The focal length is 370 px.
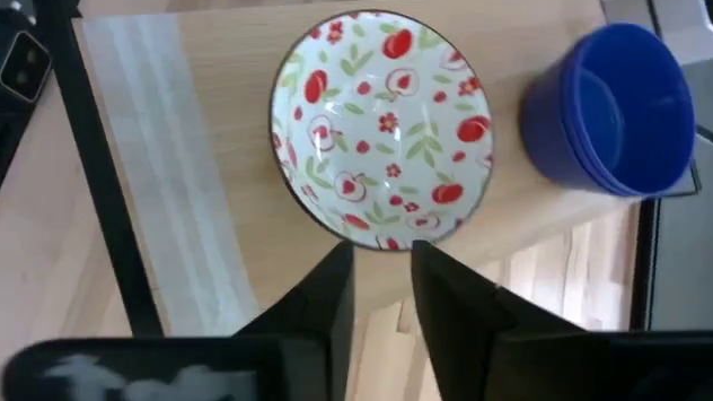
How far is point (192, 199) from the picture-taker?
196mm

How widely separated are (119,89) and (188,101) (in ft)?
0.107

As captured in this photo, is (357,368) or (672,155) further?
(357,368)

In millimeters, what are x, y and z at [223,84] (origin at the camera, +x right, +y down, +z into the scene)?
(-76, -66, 209)

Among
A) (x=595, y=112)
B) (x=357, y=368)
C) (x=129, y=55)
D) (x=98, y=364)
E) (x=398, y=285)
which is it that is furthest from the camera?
(x=357, y=368)

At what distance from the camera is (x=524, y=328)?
0.061m

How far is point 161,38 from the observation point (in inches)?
7.55

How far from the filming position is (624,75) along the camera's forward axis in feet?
0.929

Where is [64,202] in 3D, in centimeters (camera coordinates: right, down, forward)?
(-23.8, 0.2, 29.6)

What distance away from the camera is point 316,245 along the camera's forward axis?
0.219 meters

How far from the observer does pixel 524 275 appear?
18.05 inches

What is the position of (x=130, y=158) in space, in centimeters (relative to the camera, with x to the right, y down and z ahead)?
(-11.2, -2.1, 18.1)

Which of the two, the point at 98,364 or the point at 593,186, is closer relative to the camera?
the point at 98,364

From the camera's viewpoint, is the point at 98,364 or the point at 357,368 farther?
the point at 357,368

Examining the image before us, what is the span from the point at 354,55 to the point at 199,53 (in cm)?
8.7

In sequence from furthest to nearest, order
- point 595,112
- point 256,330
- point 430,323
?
1. point 595,112
2. point 430,323
3. point 256,330

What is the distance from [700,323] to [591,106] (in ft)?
1.680

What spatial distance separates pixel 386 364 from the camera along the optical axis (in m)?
0.381

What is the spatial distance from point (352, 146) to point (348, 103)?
0.025 metres

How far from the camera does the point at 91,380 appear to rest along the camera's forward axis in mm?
33

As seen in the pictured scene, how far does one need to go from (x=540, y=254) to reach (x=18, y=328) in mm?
535

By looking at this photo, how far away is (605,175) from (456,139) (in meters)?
0.106

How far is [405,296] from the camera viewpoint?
0.238m
